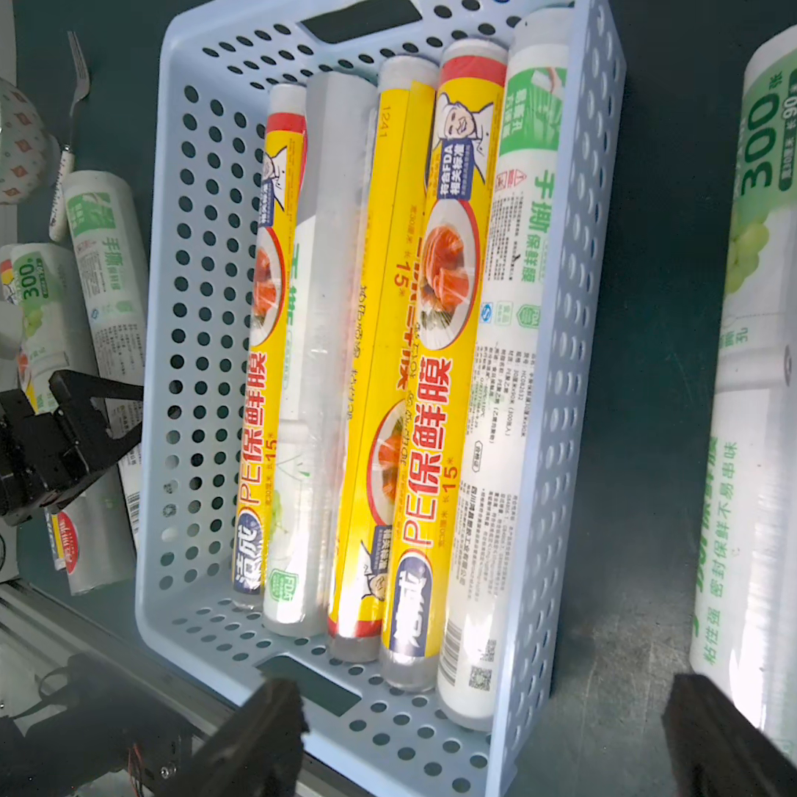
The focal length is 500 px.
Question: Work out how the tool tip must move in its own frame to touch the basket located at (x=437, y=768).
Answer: left by 1.9 cm, then down by 13.6 cm, then forward by 7.3 cm

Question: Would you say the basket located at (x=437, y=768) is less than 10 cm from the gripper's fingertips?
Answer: no

